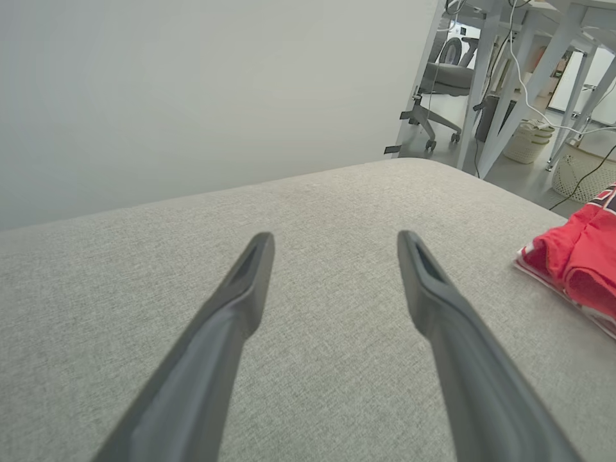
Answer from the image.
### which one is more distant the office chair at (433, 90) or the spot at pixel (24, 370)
The office chair at (433, 90).

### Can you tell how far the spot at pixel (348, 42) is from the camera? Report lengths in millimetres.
~577 mm.

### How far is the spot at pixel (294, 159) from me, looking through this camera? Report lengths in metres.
~0.665 m.

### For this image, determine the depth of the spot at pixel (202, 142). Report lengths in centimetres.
~53.3 cm.

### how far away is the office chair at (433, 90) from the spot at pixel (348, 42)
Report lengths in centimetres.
~127.7 cm.

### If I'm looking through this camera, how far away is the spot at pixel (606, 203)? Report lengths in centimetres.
~32.0 cm.

